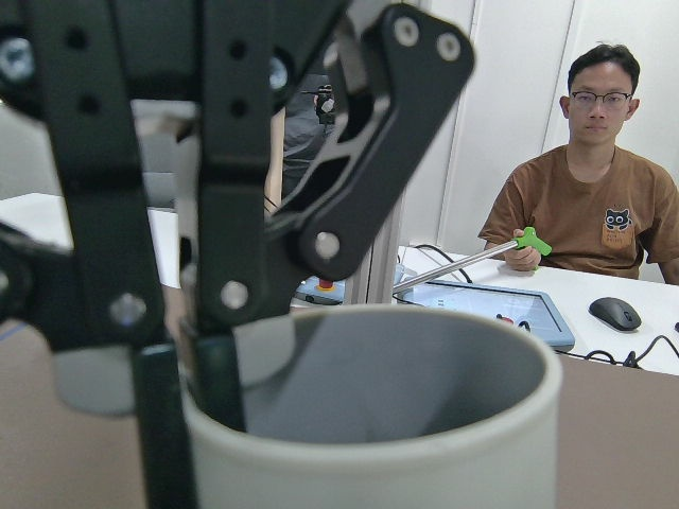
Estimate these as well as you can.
Which lies at a shorter distance from the camera: the person at (595, 200) or the spot at pixel (506, 462)?
The spot at pixel (506, 462), by the look of it.
Need to know how much deeper the spot at pixel (499, 197) is than the spot at pixel (232, 197). I need it in meters.
1.475 m more distance.
depth from camera for the cup at (382, 425)
I need it in meters.
Roughly 0.154 m from the viewpoint.
Quick one: the spot at pixel (389, 425) nearer the lens than the spot at pixel (285, 317)? True or false?
false
Need the closer of the spot at pixel (612, 154) and the spot at pixel (403, 187) to the camera.
the spot at pixel (403, 187)
Straight-line distance, the cup at (382, 425) to the spot at pixel (285, 317) in meters?
Roughly 0.069 m in a straight line.
